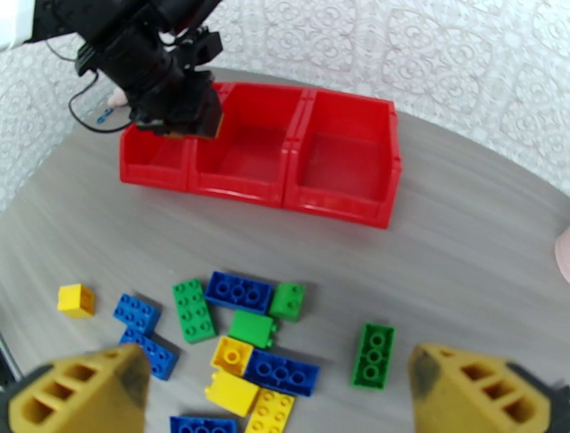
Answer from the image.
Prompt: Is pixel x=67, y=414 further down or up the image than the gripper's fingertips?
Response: Down.

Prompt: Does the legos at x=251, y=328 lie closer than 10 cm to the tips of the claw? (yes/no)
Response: No.

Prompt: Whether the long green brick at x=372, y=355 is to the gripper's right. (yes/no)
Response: Yes.

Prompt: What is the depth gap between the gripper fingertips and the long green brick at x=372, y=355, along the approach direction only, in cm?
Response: 10.5

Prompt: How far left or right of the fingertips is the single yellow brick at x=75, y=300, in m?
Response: left 0.243

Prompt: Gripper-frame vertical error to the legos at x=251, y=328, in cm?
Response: down 13.4

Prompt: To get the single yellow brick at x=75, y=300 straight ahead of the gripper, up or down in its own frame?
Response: down

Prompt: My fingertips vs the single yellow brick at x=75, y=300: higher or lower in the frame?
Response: Lower.

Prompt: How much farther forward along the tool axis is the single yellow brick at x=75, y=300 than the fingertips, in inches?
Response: 5.5

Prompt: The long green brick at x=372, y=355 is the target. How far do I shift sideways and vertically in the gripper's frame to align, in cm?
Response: right 8.2, down 14.5

